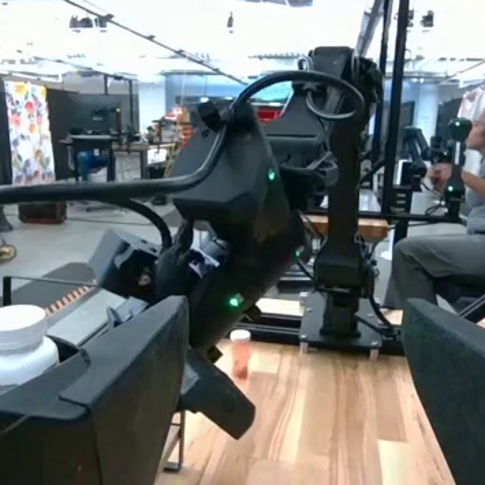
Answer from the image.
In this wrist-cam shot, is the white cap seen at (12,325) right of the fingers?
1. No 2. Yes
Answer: 1. No
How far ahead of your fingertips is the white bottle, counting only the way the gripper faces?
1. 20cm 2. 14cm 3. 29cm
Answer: 1. 20cm
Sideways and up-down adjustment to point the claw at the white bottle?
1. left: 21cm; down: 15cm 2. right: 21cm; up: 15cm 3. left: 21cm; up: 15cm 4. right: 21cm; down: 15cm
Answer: 1. left: 21cm; down: 15cm
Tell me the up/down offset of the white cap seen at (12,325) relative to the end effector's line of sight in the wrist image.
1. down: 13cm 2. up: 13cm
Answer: 1. down: 13cm
